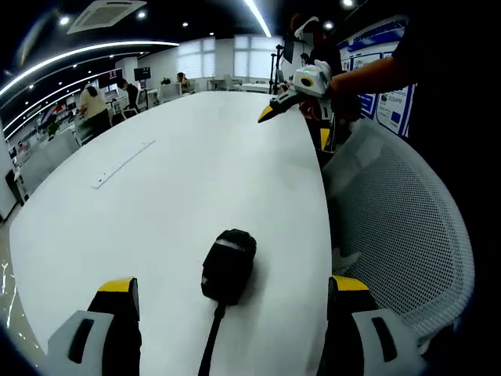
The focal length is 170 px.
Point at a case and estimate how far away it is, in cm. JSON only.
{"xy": [229, 265], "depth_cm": 15.2}
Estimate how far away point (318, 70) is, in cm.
23.8
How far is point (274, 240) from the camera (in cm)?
26.2
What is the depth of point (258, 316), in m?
0.175
